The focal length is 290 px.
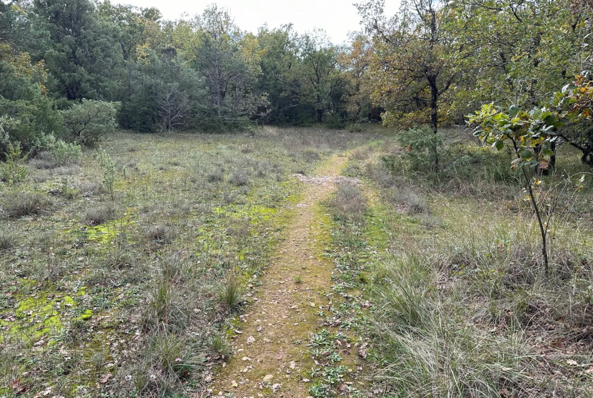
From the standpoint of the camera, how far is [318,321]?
13.0 ft

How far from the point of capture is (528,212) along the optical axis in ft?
16.0

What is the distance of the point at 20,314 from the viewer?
3652 millimetres

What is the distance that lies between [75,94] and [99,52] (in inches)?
141

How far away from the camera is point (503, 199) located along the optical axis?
7.53 meters

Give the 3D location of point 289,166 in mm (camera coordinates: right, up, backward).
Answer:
(-360, 1588, -14359)

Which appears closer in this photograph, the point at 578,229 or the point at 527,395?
the point at 527,395

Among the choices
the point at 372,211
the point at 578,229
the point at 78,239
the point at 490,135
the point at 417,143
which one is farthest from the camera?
the point at 417,143

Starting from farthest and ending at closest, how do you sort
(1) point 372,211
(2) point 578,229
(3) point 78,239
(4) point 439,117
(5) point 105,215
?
(4) point 439,117, (1) point 372,211, (5) point 105,215, (3) point 78,239, (2) point 578,229

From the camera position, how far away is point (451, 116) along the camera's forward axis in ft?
42.5

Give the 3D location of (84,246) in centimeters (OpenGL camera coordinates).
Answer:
(-387, -86, -536)

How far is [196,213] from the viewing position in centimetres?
743

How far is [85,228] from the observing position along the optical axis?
6.07m

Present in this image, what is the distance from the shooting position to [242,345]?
360cm

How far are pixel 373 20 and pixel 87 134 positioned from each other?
1625cm

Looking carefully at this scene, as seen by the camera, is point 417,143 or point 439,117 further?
point 439,117

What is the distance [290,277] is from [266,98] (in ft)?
87.8

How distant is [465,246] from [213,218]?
17.5 ft

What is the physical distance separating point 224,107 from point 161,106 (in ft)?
18.1

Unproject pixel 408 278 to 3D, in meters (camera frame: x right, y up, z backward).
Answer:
(1.53, -1.09, -4.00)

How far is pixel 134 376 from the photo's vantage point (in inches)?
112

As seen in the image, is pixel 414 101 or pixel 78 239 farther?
pixel 414 101

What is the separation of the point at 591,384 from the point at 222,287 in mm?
3927
